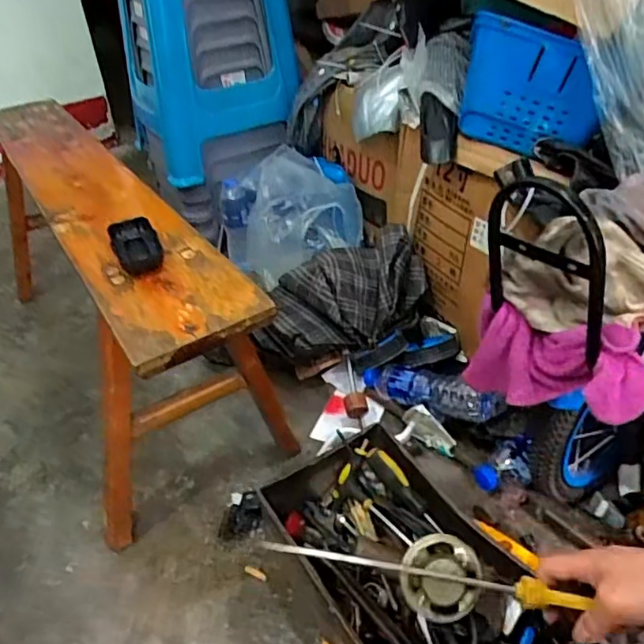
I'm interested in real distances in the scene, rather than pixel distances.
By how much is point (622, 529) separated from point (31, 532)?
834 millimetres

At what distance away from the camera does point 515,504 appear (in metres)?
0.844

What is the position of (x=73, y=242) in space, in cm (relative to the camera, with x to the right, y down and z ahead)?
(-31.6, -10.2, 73.4)

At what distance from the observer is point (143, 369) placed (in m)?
0.555

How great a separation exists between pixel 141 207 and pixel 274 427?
38.2 cm

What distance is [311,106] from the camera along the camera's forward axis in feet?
4.206

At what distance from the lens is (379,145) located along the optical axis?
3.774ft

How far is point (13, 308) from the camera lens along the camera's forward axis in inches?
51.76

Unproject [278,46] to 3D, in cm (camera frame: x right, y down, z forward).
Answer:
(-9.4, -59.6, 123.9)

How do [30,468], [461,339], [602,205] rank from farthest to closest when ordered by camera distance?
[461,339]
[30,468]
[602,205]

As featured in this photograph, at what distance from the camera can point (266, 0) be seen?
3.819 ft

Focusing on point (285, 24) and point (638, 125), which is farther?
point (285, 24)

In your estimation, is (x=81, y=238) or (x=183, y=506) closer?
(x=81, y=238)

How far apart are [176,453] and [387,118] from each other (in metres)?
0.709

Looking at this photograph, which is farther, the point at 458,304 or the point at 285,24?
the point at 285,24

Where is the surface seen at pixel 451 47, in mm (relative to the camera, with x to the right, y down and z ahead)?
(223, -474, 995)

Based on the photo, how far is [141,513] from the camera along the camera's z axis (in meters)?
0.868

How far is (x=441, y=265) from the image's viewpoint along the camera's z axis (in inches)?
41.04

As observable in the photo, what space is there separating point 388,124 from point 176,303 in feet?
2.133

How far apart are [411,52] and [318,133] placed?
37.9 centimetres

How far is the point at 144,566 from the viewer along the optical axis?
815mm

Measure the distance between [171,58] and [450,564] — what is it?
3.573ft

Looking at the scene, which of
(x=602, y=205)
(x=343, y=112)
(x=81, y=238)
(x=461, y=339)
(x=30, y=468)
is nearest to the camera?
(x=602, y=205)
